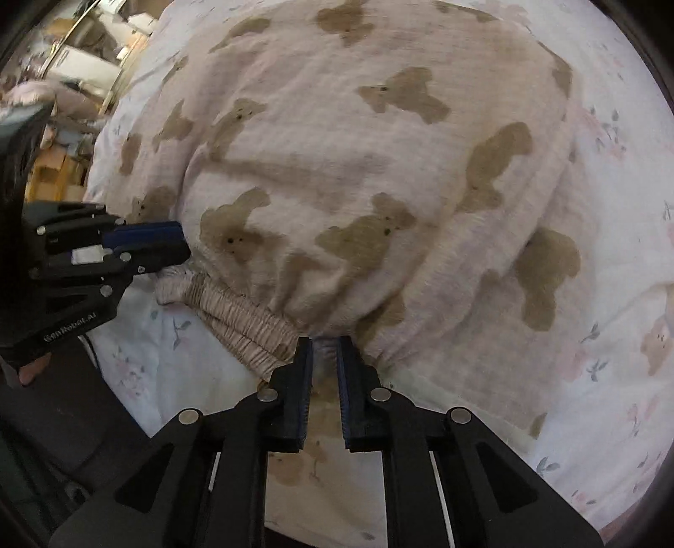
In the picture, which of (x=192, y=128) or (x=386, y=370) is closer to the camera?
(x=386, y=370)

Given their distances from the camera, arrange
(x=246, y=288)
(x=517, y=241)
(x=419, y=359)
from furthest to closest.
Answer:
(x=246, y=288), (x=419, y=359), (x=517, y=241)

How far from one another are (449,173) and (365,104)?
5.5cm

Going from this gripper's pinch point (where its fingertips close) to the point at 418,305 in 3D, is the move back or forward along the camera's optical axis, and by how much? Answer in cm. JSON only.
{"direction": "back", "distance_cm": 2.6}

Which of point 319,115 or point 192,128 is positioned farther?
point 192,128

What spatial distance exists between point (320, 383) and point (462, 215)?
104mm

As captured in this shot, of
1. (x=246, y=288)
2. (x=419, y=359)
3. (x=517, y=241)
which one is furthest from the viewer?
(x=246, y=288)

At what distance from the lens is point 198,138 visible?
0.474 ft

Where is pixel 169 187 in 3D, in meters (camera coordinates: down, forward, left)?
(-0.066, 0.151, 0.112)

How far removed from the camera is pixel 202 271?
14.7cm

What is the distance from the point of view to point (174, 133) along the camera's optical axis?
0.144 m

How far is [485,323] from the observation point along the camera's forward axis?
0.335ft

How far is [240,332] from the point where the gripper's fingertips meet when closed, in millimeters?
49

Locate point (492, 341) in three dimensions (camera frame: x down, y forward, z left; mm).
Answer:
(28, 100, -76)

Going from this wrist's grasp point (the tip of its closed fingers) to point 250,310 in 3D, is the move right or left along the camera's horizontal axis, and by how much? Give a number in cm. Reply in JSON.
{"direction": "left", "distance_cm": 4.3}

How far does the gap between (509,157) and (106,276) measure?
217 mm

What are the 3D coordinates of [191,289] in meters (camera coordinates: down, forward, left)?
(0.005, 0.143, 0.084)

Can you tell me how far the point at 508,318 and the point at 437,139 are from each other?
89 mm

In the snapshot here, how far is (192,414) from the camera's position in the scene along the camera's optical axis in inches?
2.56

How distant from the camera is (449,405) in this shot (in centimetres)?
10.5

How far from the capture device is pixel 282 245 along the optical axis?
0.124 m

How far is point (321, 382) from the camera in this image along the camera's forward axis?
12.5 cm

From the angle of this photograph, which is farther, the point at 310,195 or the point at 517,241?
the point at 310,195

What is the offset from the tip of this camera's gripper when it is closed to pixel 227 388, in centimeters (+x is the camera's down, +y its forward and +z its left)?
(3.1, 1.5, 6.4)

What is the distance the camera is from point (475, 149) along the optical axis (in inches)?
3.68

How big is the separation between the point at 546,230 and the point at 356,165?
0.096 meters
